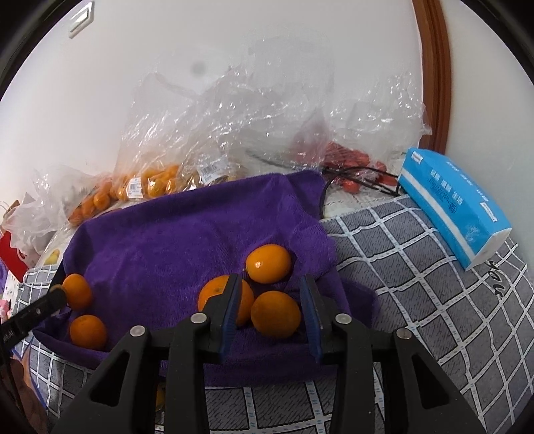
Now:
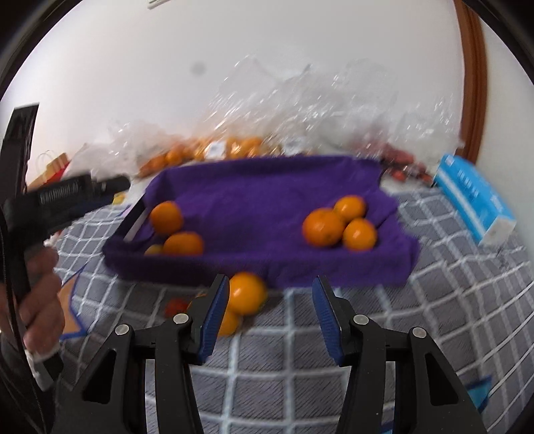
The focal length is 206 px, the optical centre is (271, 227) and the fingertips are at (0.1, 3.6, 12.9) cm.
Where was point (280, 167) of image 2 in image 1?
[193, 203]
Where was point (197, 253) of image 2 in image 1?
[95, 345]
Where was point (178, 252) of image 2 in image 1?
[78, 342]
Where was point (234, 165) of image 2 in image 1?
[145, 209]
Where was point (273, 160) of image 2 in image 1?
[184, 195]
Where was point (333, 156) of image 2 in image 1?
[257, 176]
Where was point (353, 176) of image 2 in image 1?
[281, 203]
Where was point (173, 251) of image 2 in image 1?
[75, 341]
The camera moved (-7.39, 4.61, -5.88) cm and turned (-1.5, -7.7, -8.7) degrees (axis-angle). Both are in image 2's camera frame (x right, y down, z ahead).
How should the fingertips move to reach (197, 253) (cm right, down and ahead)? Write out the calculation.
Match in image 1: (95, 345)
Lens distortion: too large to triangulate
Depth by eye ≈ 18.8 cm
Right of the camera ≈ -7.1 cm
Down from the camera ≈ 2.5 cm
Offset = (right, down, depth) − fingertips = (-7.1, 2.5, 18.8) − (0.1, 3.6, 12.9) = (-7.2, -1.1, 5.9) cm
Would the fingertips close on that exact spot? no
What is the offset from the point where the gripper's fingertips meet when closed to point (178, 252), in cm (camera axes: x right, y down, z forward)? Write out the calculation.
Match in image 1: (78, 342)
Lens distortion: too large to triangulate
Depth by eye ≈ 17.9 cm
Right of the camera ≈ -8.7 cm
Down from the camera ≈ 2.4 cm
Offset = (right, down, depth) − fingertips = (-8.7, 2.4, 17.9) − (0.1, 3.6, 12.9) = (-8.8, -1.2, 5.0) cm
Would the fingertips close on that exact spot? no
